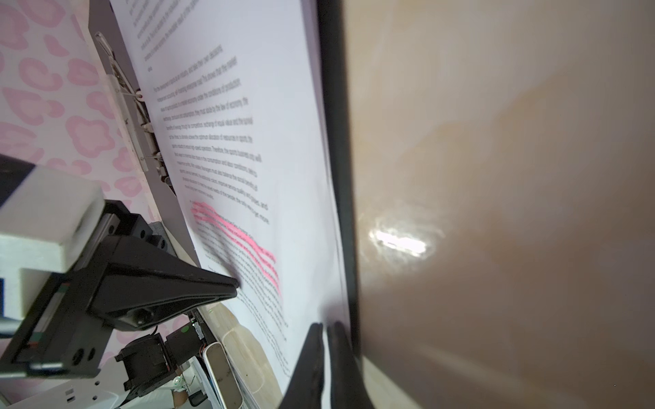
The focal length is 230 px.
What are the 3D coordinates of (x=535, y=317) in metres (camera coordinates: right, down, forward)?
(0.040, 0.020, 0.044)

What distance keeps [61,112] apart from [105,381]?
540mm

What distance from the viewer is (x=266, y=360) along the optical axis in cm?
20.5

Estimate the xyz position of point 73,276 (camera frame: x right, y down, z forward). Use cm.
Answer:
(-14.9, 3.9, 13.5)

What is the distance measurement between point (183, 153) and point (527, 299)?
0.207m

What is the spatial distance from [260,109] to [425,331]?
0.084 metres

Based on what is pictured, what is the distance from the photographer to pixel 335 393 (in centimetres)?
6.2

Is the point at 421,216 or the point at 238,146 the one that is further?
the point at 238,146

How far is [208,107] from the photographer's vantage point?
4.40 inches

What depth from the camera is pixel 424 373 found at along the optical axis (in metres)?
0.071

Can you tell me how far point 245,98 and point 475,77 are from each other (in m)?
0.073

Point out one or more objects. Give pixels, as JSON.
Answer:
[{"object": "metal spine clip", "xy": [130, 113]}]

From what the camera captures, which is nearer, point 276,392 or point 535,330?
point 535,330

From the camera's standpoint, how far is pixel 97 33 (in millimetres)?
285

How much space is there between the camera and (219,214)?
16.1 cm

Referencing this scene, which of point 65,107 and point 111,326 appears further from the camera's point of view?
point 65,107

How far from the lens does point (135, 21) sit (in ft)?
0.495

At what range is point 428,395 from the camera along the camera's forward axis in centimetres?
7.2
